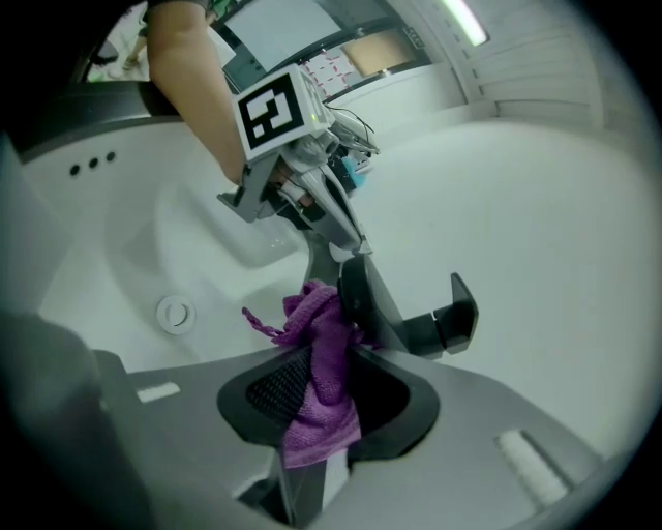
What's the camera depth reading for the spot at pixel column 275, row 261 in cm? Number only.
=> 29.6
What's the camera depth reading for the spot at pixel column 467, row 230 in cm? Number only.
=> 26.6
What's the camera depth reading for the spot at pixel column 197, row 206 in cm? Number only.
=> 22.5
What's the camera depth reading for the spot at pixel column 421, row 273 in cm? Number only.
=> 26.4
What's the camera depth reading for the spot at pixel column 312, row 254 in cm? Number only.
=> 30.1
